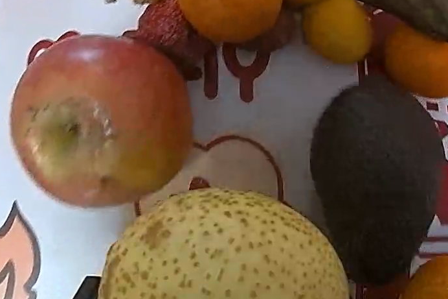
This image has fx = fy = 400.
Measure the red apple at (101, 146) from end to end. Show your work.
Physical span ≈ 6.0 cm
Endpoints: (101, 34), (101, 207)
Span in the image = 207 - 34 = 173 px
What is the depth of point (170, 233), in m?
0.08
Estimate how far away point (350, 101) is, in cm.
14.2
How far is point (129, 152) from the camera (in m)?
0.12
